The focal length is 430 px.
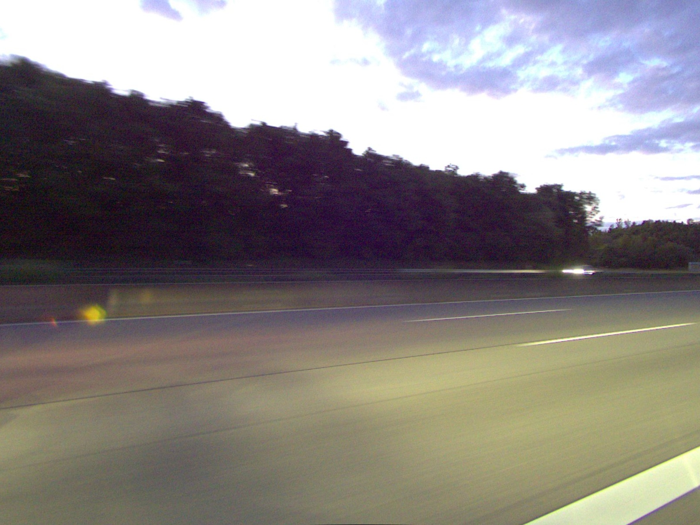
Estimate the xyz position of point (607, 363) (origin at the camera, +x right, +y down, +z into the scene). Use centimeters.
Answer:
(395, 149, 646)

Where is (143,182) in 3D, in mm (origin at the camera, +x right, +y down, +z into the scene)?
(-15270, -5726, 32575)

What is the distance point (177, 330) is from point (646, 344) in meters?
9.42

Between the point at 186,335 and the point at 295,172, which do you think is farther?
the point at 295,172

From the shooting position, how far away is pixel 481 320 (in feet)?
37.2

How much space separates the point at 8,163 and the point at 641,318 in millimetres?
36525

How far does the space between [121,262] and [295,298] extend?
25.2 metres

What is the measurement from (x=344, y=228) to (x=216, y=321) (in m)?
32.3

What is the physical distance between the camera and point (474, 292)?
17.9 meters

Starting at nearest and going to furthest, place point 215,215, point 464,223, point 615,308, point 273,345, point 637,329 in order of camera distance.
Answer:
point 273,345 → point 637,329 → point 615,308 → point 215,215 → point 464,223

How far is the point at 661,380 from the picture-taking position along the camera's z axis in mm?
5581

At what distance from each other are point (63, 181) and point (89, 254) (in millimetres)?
5312

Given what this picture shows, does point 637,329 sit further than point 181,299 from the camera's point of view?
No

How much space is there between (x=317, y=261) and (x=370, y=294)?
26.5 meters

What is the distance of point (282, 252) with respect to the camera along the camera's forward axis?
1611 inches

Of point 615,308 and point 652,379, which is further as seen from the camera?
point 615,308

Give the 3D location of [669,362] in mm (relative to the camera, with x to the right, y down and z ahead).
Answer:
(5024, 1515, 6584)

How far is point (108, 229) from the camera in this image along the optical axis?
33.4 m

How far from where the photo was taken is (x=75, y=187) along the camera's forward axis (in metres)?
31.9

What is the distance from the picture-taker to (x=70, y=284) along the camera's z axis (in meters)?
11.7

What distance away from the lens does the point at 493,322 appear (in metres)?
10.9

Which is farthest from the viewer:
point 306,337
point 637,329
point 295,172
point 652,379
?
point 295,172

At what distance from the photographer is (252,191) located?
3998 centimetres
